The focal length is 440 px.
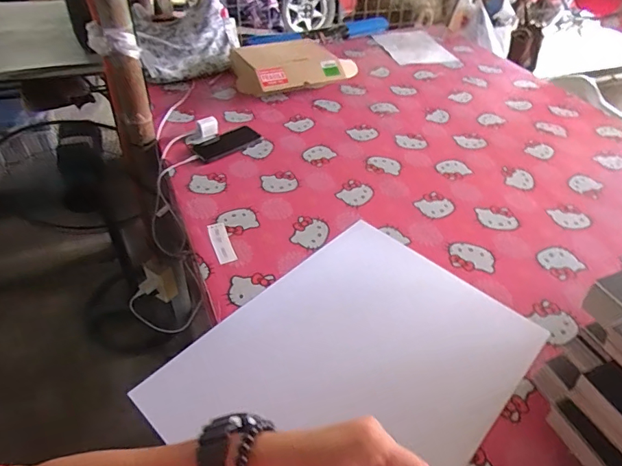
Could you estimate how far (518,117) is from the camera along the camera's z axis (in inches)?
48.10

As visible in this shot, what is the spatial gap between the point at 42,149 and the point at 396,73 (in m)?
1.615

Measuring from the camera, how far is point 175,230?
0.980 m

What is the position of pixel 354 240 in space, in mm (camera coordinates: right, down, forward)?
(79, 13, 800)

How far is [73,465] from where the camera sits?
34.6 centimetres

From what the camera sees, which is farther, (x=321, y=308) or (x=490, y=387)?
(x=321, y=308)

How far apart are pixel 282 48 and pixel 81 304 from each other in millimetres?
1248

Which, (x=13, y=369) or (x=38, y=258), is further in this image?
(x=38, y=258)

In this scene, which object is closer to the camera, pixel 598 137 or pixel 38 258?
pixel 598 137

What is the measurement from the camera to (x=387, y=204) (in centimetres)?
90.2

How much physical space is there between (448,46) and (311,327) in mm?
1345

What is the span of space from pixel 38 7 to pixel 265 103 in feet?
4.287

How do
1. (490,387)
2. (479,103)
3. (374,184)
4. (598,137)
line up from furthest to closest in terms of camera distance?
(479,103)
(598,137)
(374,184)
(490,387)

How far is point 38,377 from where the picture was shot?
1.496 meters

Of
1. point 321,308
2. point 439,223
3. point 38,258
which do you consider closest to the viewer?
point 321,308

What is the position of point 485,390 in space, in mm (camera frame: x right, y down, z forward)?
(242, 220, 608)

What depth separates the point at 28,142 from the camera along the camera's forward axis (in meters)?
1.983

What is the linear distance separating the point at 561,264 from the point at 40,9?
2.152 metres

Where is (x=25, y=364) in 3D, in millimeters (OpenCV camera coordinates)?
(-997, 459, 1529)

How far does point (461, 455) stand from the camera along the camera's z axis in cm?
54.5

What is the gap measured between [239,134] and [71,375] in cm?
106.2

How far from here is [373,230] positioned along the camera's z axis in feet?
2.751

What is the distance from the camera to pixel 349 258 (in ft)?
2.470
